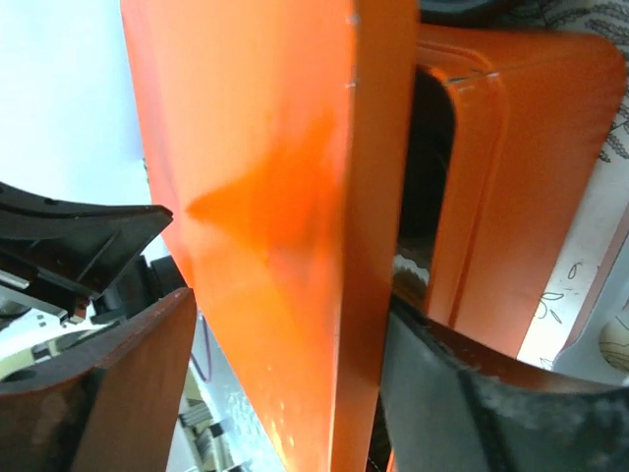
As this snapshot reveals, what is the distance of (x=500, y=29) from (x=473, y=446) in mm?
131

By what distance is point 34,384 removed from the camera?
0.060 metres

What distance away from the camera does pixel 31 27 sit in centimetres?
60.5

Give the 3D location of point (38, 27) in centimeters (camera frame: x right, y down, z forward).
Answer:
(-41.6, -31.6, 61.0)

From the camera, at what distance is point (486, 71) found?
0.317 feet

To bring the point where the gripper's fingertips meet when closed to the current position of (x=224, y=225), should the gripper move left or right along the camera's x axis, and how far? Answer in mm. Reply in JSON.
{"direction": "left", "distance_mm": 30}

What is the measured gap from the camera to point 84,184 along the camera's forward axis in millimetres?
766

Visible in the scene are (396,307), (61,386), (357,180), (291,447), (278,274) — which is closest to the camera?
(61,386)

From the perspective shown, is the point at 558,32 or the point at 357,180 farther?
the point at 558,32

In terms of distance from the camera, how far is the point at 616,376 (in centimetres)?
14.5

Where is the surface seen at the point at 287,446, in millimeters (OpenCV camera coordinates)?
(-12, 90, 180)

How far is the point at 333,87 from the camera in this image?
0.089m

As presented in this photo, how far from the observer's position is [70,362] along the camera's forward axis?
77 millimetres

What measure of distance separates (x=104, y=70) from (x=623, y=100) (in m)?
0.757

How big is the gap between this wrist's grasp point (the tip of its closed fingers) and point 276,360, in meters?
0.033

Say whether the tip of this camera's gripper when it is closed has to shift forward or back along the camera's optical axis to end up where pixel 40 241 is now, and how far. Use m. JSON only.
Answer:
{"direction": "forward", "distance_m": 0.123}

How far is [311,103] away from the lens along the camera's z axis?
0.098 m

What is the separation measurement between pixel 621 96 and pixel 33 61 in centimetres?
76.2

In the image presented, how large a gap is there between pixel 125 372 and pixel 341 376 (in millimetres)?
62

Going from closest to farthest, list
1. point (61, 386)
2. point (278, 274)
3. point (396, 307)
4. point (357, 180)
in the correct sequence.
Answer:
1. point (61, 386)
2. point (357, 180)
3. point (396, 307)
4. point (278, 274)

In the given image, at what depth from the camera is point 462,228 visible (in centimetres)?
11.2

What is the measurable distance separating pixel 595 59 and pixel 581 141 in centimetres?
2.1

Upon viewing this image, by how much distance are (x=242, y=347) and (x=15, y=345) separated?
45.7 cm

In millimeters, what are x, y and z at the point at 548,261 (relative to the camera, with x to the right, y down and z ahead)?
(78, 8, 147)

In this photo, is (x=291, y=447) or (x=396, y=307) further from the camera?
(x=291, y=447)

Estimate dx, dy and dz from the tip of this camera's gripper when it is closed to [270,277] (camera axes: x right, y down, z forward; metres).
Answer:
(-0.004, -0.005, 0.002)

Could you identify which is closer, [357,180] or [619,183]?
[357,180]
